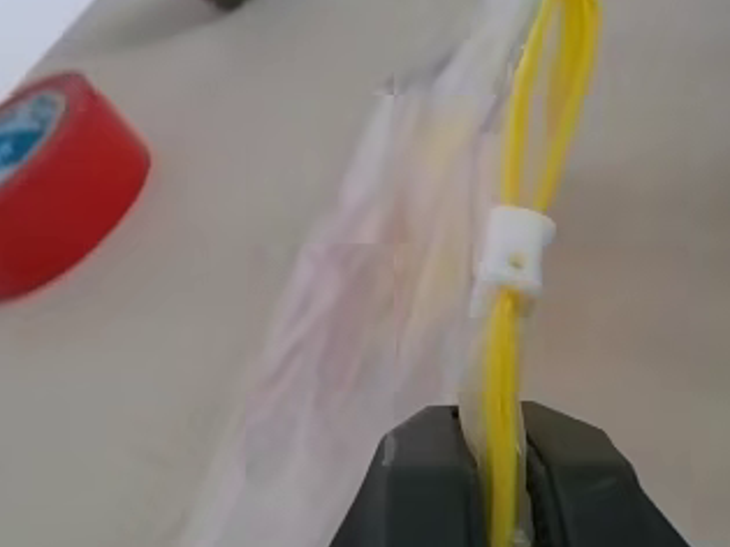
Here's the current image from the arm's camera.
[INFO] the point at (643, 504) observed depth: 7.0 cm
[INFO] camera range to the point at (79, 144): 39.9 cm
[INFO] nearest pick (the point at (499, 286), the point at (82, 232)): the point at (499, 286)
